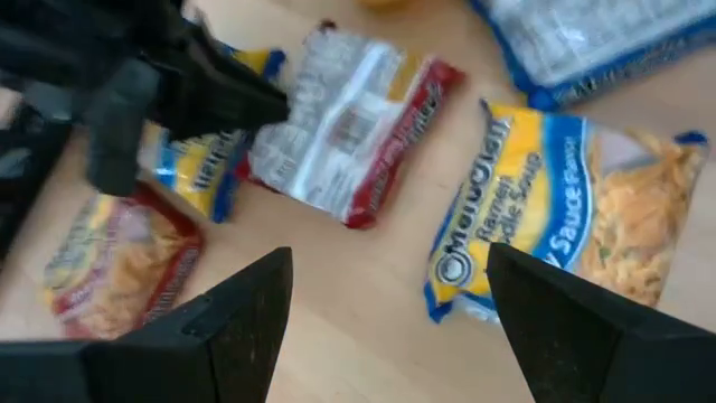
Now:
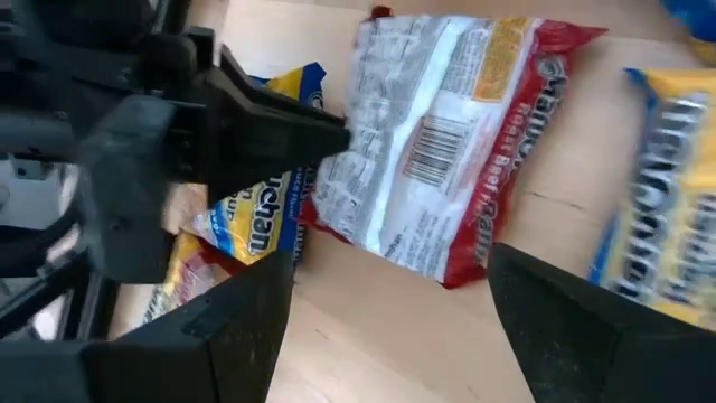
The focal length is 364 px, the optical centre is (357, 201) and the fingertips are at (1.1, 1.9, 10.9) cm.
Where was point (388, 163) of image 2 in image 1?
[318, 133]
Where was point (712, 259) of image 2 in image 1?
[502, 214]
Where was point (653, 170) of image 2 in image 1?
[483, 160]
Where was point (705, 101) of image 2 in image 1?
[512, 122]
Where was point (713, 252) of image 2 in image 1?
[504, 211]
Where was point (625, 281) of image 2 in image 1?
[459, 228]
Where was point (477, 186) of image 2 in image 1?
[376, 158]
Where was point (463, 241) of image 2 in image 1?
[362, 194]
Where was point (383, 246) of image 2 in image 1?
[305, 193]
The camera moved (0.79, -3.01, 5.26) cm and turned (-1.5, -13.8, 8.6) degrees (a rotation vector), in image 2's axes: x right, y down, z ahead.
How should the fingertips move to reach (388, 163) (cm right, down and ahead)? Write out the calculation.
In image 1: (318, 133)
Lens distortion: small
Without the rotation = (318, 133) rotated by (1.5, 13.8, -8.6) degrees = (395, 123)
Disparity in y = 123 − 163 = -40 px
Pixels from centre = 123 − 201 = -78 px
Depth = (focal length × move down − pixels from centre × move ahead) / disparity = (364 × (-3.01) − (-78) × 5.26) / (-40) = (-1095.64 − (-410.28)) / (-40) = -685.36 / (-40) = 17.1 cm
Right of the camera = (x − centre x) × depth / focal length = (388 − 357) × 17.1 / 364 = 1.5 cm
Down from the camera = (y − centre y) × depth / focal length = (163 − 201) × 17.1 / 364 = -1.8 cm
From the fingertips = (right, down, depth) − fingertips = (1.5, -1.8, 17.1) − (1.1, 1.9, 10.9) = (0.4, -3.7, 6.2) cm
Between the fingers? no
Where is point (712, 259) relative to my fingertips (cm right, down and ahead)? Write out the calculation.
In image 1: (502, 214)
Lens distortion: small
Without the rotation = (502, 214) rotated by (1.5, 13.8, -8.6) degrees = (616, 173)
Disparity in x = 616 − 712 = -96 px
Pixels from centre = 616 − 357 = 259 px
Depth = (focal length × move right − pixels from centre × move ahead) / disparity = (364 × 0.79 − 259 × 5.26) / (-96) = (287.56 − 1362.34) / (-96) = -1074.78 / (-96) = 11.2 cm
Right of the camera ≈ 11.1 cm
Down from the camera ≈ 1.8 cm
From the fingertips = (right, down, depth) − fingertips = (11.1, 1.8, 11.2) − (1.1, 1.9, 10.9) = (10.0, -0.1, 0.3) cm
Between the fingers? no
